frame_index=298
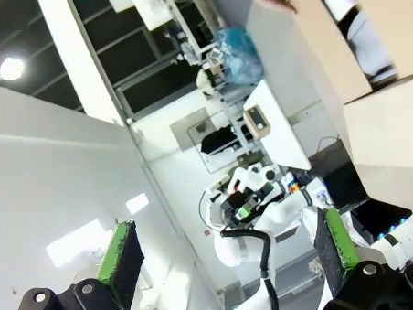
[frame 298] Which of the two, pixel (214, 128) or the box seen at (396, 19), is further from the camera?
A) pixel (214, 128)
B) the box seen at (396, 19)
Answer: A
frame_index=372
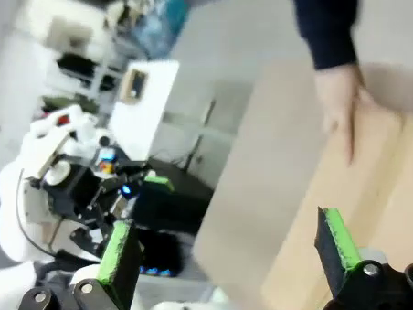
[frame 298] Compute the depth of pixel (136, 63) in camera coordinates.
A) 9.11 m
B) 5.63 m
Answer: B
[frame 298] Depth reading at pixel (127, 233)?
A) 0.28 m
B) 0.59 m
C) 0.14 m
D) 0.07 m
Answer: C
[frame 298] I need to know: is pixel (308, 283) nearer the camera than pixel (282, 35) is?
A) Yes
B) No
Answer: B
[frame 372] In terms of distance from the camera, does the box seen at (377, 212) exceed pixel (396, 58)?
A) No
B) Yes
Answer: A
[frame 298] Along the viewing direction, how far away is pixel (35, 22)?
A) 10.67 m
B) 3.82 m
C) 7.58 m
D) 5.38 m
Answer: D
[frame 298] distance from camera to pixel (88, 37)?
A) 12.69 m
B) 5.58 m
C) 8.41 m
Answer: B
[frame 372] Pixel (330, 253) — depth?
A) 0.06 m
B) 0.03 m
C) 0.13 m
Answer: C
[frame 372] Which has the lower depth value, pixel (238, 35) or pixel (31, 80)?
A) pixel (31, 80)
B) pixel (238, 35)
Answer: B
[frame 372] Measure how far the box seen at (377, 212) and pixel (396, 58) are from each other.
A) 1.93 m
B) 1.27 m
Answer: B
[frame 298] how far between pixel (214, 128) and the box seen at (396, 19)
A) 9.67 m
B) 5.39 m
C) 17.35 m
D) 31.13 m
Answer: B
